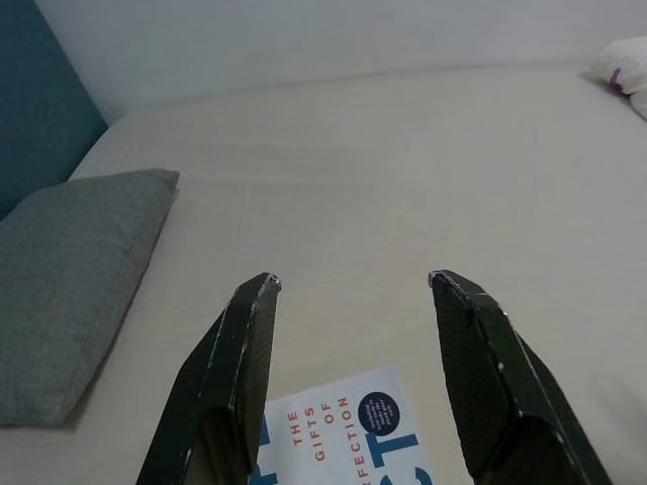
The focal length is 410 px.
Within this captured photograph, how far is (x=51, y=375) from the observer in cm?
39.0

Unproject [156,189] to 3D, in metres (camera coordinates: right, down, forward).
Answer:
(-0.252, -0.080, 0.610)

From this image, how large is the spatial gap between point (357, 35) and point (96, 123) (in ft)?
1.92

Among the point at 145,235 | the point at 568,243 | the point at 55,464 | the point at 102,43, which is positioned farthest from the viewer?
the point at 102,43

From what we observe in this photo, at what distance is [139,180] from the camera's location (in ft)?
1.98

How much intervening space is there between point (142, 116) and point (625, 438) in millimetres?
948

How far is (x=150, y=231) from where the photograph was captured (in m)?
0.58

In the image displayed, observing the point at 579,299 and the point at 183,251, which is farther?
the point at 183,251

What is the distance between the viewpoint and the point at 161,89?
34.57 inches

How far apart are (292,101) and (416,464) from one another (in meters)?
0.70

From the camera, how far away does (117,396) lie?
45.0 centimetres

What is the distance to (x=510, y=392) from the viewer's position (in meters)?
0.07

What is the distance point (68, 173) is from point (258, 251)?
0.48 metres

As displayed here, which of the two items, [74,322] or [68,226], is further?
[68,226]

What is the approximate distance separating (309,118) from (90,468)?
628mm

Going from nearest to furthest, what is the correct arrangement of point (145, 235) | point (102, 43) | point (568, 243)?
point (568, 243) < point (145, 235) < point (102, 43)

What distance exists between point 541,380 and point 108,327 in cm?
49.9

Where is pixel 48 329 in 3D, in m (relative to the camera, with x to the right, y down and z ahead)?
(-0.282, 0.089, 0.415)

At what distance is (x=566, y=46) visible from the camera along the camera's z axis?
2.720ft

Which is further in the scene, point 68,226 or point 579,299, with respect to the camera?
point 68,226

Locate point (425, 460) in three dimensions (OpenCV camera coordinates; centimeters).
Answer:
(8.0, 17.3, 32.3)

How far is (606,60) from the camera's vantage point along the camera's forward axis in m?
0.73

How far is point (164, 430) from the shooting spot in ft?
0.21
